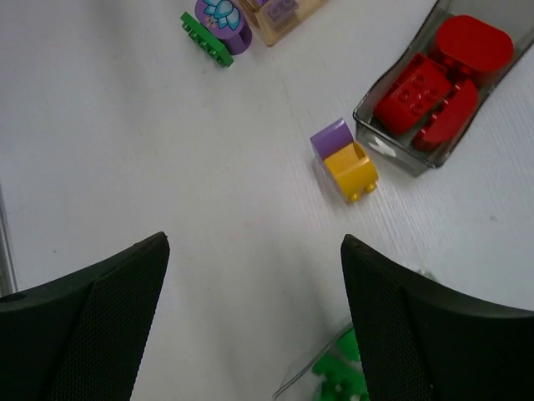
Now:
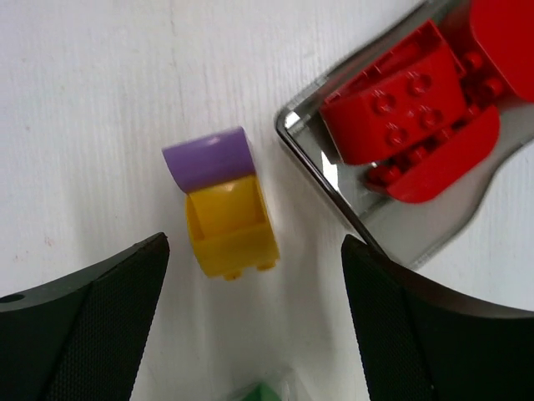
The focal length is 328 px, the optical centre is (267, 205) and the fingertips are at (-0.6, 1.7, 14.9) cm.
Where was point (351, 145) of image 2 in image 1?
[394, 122]
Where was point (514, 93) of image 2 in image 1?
[477, 70]
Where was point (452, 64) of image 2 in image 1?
[435, 67]
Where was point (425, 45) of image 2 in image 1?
[418, 64]
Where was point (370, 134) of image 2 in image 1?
[402, 112]
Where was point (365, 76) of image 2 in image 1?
[392, 88]
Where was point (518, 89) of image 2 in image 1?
[480, 68]
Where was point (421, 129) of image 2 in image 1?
[428, 101]
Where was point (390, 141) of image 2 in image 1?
[414, 113]
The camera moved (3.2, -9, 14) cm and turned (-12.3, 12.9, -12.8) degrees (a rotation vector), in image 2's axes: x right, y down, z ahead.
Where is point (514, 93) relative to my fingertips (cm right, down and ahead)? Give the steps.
Same point in image 1: (477, 70)
Lens distortion: small
Without the rotation = (477, 70) rotated by (12.3, -12.9, 12.8) degrees = (430, 45)
Disparity in x = 430 - 514 = -84 px
Pixels from centre = 430 - 267 = 163 px
Depth = (focal length × move right - pixels from centre × move ahead) / disparity = (328 × 3.2 - 163 × 14) / (-84) = (1049.6 - 2282) / (-84) = -1232.4 / (-84) = 14.7 cm
Right of the camera ≈ 11.3 cm
Down from the camera ≈ -5.0 cm
Offset = (right, down, depth) - fingertips = (11.3, -5.0, 14.7) - (-0.6, 1.7, 14.9) = (11.9, -6.7, -0.2) cm
Is that point where the fingertips would close? no
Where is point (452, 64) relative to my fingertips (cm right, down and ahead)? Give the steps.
Same point in image 1: (435, 67)
Lens distortion: small
Without the rotation = (435, 67) rotated by (12.3, -12.9, 12.8) degrees = (396, 29)
Disparity in x = 396 - 452 = -56 px
Pixels from centre = 396 - 267 = 129 px
Depth = (focal length × move right - pixels from centre × move ahead) / disparity = (328 × 3.2 - 129 × 14) / (-56) = (1049.6 - 1806) / (-56) = -756.4 / (-56) = 13.5 cm
Right of the camera = (x - centre x) × depth / focal length = (452 - 267) × 13.5 / 328 = 7.6 cm
Down from the camera = (y - centre y) × depth / focal length = (64 - 205) × 13.5 / 328 = -5.8 cm
Offset = (right, down, depth) - fingertips = (7.6, -5.8, 13.5) - (-0.6, 1.7, 14.9) = (8.2, -7.5, -1.4) cm
Is that point where the fingertips would close? no
